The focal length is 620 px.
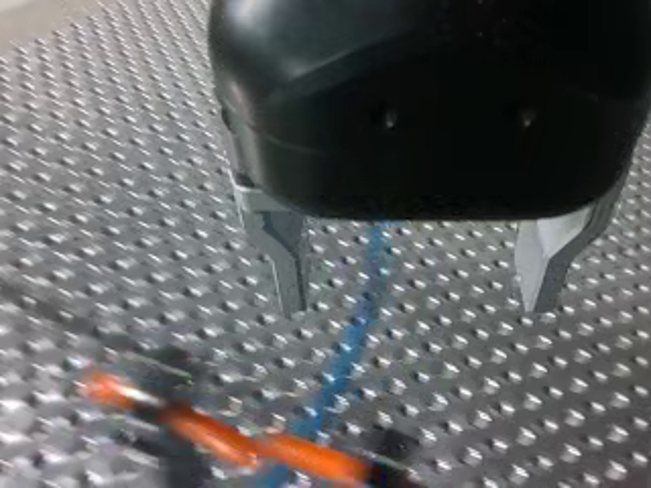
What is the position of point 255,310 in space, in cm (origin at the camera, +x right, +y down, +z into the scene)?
(-3.4, 3.3, 30.6)

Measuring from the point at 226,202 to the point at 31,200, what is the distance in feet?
0.342

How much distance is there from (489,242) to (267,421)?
0.585 feet

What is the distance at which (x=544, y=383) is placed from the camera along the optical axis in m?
0.288

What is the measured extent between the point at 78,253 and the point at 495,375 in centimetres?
21.8

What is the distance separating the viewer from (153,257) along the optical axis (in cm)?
32.9

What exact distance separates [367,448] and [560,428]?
0.089m

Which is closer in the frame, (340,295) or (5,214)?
(340,295)

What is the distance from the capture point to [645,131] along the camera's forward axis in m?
0.495

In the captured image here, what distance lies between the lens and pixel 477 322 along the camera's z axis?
314 millimetres

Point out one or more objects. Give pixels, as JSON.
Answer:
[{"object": "blue cable", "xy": [363, 314]}]

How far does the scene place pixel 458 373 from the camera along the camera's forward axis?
0.287 metres

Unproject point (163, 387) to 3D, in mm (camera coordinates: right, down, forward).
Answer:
(-69, 61, 268)

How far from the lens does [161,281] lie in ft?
1.037

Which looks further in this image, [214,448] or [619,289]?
[619,289]

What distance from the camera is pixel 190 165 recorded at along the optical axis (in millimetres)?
395

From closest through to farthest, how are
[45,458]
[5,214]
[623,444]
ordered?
[45,458], [623,444], [5,214]

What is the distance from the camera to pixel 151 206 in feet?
1.182
